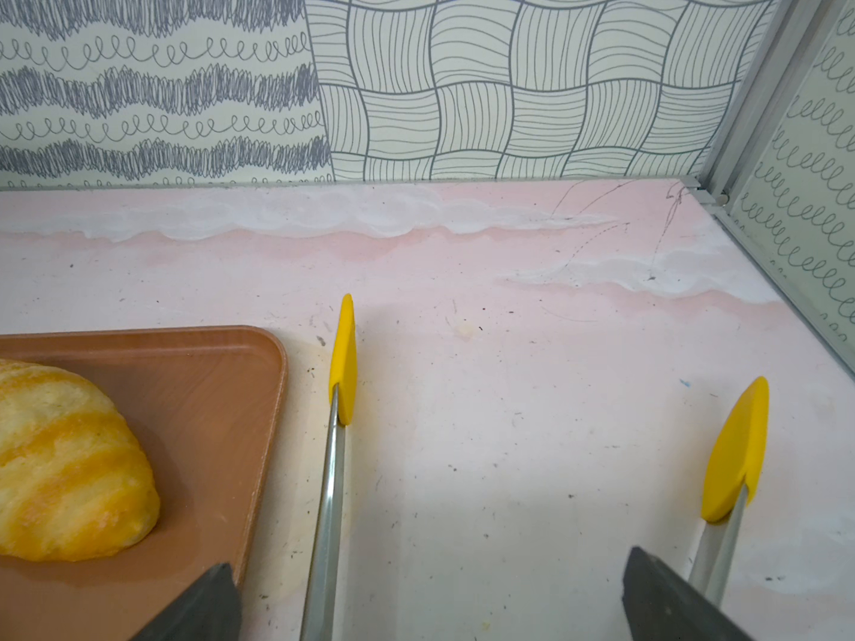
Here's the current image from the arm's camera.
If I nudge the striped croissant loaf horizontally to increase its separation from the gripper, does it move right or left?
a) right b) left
b
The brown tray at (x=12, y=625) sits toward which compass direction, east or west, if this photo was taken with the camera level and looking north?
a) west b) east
a
